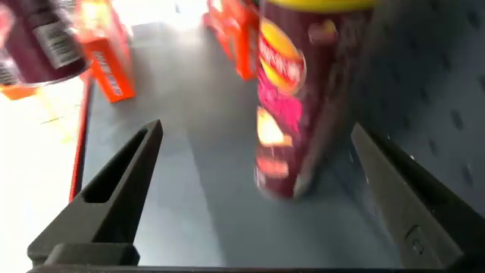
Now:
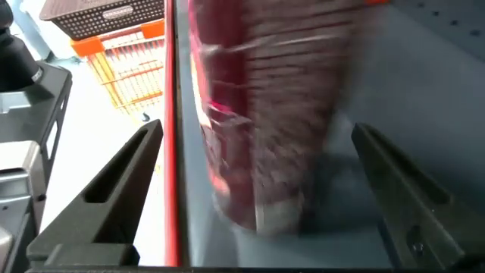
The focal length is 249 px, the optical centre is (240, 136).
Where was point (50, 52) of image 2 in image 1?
out of view
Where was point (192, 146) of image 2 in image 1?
hidden
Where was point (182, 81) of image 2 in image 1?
[90, 156]
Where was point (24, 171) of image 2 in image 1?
out of view
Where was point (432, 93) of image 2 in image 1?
hidden
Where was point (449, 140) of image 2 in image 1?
[276, 205]
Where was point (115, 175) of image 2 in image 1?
on the gripper
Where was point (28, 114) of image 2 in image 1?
out of view
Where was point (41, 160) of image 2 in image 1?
out of view
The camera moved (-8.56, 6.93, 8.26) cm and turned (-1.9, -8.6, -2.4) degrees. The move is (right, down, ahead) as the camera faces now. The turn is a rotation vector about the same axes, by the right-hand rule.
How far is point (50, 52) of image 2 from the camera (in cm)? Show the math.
Same point in image 1: out of view, so can't triangulate
Estimated depth ≈ 171.1 cm
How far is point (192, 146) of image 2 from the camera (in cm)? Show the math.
Same point in image 1: hidden, so can't triangulate
Estimated depth ≈ 21.8 cm
